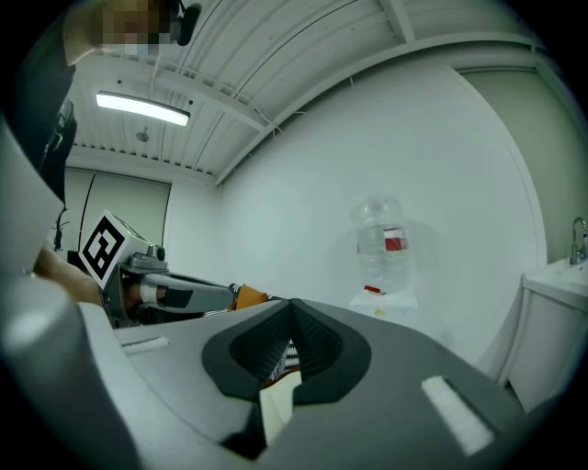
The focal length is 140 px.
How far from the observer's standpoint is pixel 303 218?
4.325 ft

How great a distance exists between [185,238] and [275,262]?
219.1cm

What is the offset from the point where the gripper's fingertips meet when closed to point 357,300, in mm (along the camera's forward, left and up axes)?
(499, -324, -288)

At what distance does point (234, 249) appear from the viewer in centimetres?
216.1

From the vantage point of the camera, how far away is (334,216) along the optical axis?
1.101 meters

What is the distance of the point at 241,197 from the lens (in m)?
2.257

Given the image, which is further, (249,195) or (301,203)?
(249,195)

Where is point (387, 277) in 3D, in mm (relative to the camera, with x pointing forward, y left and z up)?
(552, -433, -214)

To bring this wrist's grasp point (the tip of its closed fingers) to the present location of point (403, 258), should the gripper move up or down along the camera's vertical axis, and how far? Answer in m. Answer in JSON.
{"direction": "down", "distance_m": 0.072}

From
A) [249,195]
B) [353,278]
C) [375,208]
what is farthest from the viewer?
[249,195]

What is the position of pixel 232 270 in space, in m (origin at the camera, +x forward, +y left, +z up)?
(2.142, 1.004, -0.643)

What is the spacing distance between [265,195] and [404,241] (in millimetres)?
1596

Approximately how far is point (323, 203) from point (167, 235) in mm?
2927

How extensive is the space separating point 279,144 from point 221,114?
3.288 feet

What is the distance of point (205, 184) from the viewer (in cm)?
290.2

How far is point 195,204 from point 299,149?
101.16 inches

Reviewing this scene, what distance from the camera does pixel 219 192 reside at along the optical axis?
10.175 ft

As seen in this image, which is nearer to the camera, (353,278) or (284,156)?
(353,278)

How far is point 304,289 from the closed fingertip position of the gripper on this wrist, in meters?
1.205

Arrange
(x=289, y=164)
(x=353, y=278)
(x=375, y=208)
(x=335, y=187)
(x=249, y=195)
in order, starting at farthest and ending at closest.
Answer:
(x=249, y=195)
(x=289, y=164)
(x=335, y=187)
(x=353, y=278)
(x=375, y=208)

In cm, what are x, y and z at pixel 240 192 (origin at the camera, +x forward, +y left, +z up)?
(231.2, 94.2, 69.7)

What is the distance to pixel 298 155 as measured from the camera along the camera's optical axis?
147.8cm

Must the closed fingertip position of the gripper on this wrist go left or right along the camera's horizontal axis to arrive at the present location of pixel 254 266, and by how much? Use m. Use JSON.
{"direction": "left", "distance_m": 0.513}

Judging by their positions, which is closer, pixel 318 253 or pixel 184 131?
pixel 318 253

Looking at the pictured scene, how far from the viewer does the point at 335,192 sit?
111.8cm

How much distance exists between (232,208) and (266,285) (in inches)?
62.62

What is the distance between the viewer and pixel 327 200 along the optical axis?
3.824ft
